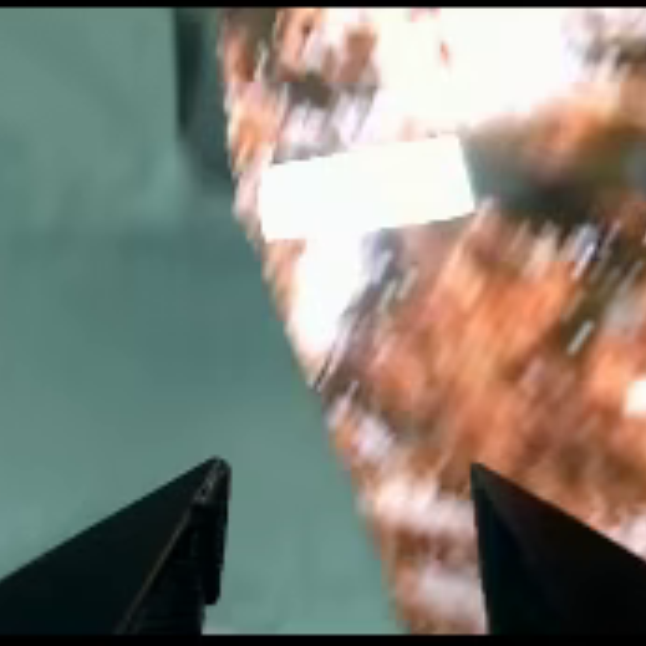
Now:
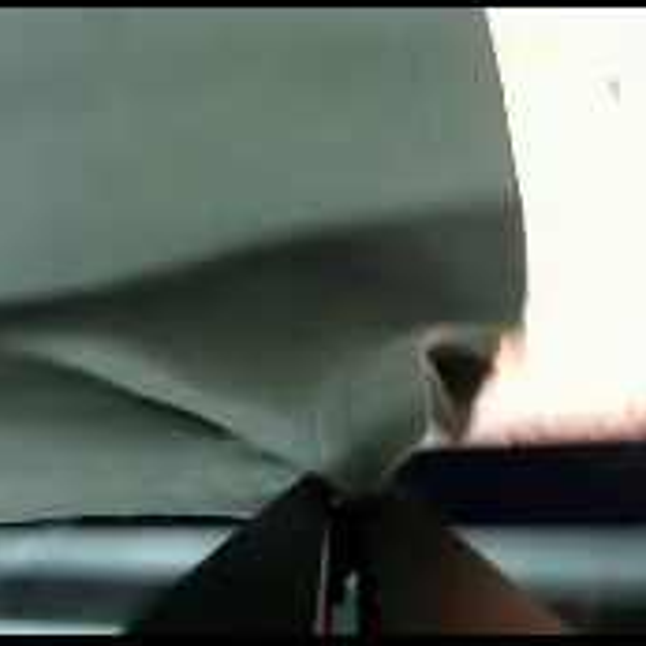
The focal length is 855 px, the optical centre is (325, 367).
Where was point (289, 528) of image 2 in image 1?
on the gripper
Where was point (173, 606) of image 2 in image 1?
on the gripper
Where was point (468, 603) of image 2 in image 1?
on the gripper
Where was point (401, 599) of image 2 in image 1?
on the gripper
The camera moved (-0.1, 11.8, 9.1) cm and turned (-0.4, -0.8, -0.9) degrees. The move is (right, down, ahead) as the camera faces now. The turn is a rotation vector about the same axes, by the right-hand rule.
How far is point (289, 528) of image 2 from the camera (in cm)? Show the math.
Match in image 1: it moves with the camera, so can't triangulate
Estimated depth ~ 12.7 cm
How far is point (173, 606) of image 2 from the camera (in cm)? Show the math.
Match in image 1: it moves with the camera, so can't triangulate
Estimated depth ~ 10.2 cm
